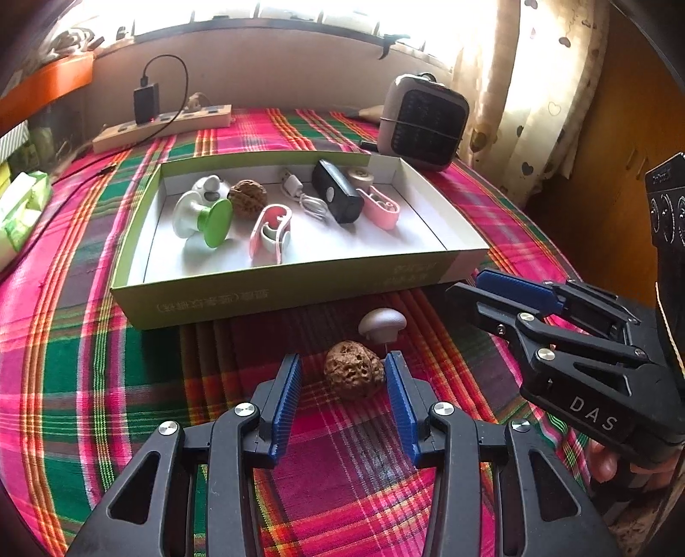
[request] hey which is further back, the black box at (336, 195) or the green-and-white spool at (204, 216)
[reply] the black box
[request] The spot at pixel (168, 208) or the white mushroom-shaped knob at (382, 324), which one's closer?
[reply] the white mushroom-shaped knob at (382, 324)
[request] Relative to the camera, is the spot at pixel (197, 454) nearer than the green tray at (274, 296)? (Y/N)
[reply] Y
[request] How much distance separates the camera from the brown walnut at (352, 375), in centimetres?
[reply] 11.3 cm
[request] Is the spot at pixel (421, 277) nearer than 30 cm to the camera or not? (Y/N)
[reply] Y
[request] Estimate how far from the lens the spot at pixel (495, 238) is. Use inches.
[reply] 10.5 in
